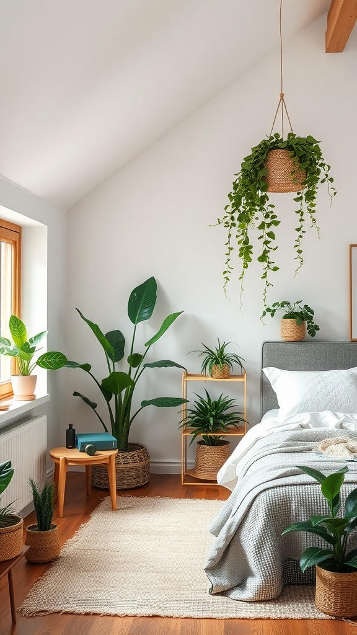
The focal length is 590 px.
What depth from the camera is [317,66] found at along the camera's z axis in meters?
4.88

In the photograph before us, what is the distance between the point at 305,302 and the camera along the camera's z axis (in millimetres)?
4891

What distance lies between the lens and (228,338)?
4969 mm

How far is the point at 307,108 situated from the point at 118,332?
2.43 metres

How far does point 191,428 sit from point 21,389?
5.06ft

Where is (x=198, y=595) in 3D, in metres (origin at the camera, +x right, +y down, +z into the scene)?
(0.10, 1.31, 2.79)

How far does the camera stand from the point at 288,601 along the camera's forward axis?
2727 mm

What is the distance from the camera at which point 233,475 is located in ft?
12.5

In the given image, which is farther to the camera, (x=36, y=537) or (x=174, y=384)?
(x=174, y=384)

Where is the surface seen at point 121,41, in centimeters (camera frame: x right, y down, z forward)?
(-32, -153, 326)

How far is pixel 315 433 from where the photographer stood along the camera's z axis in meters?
3.50

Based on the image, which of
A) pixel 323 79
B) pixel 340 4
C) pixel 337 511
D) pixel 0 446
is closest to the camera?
pixel 337 511

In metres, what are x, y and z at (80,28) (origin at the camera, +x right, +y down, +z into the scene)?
(-0.47, -1.40, 2.87)

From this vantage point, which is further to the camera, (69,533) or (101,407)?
(101,407)

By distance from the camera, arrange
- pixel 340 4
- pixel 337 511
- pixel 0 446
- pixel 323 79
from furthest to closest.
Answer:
pixel 323 79 → pixel 340 4 → pixel 0 446 → pixel 337 511

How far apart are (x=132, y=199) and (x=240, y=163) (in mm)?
958

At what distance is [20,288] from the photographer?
4492 millimetres

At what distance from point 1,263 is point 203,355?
5.91 ft

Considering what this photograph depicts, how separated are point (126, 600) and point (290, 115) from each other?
12.7 feet

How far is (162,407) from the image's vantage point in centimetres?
506

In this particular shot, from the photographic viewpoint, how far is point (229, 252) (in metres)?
4.82

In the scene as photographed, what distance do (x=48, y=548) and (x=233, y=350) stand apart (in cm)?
237

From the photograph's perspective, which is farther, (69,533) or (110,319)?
(110,319)
